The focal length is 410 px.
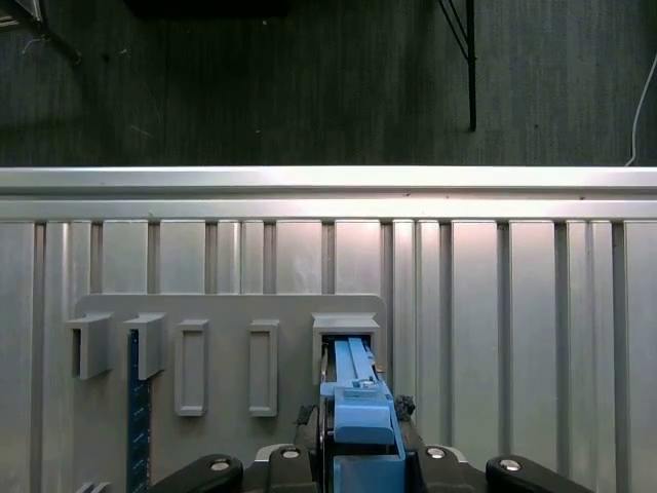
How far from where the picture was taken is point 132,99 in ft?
3.618

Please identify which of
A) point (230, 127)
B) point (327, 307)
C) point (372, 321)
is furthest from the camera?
point (230, 127)

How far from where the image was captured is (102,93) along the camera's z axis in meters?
1.104

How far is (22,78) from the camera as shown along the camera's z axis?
1.112 metres

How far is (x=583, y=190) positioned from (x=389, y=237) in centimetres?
13.8

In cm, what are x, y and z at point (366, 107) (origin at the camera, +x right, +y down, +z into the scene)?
(10.9, -39.4, 110.5)

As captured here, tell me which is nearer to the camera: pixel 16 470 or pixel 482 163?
pixel 16 470

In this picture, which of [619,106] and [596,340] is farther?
[619,106]

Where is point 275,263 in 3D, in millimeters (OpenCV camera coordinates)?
(-35, 8, 277)

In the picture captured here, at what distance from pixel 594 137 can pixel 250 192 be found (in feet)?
3.934

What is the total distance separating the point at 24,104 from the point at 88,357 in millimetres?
1205

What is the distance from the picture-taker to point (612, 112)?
3.710ft

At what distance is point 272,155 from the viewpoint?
109.6cm

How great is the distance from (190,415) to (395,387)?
0.134 m

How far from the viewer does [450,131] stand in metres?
1.109

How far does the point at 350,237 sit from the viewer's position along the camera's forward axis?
27.7cm

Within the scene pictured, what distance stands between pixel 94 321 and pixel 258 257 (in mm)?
109

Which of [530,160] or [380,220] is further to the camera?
[530,160]

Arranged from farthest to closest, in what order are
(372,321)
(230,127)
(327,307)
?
(230,127)
(327,307)
(372,321)

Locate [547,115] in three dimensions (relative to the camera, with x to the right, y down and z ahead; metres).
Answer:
(0.616, -0.382, 1.125)

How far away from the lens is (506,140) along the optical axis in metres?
1.117

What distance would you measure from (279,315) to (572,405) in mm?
207

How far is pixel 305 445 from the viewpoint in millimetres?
115
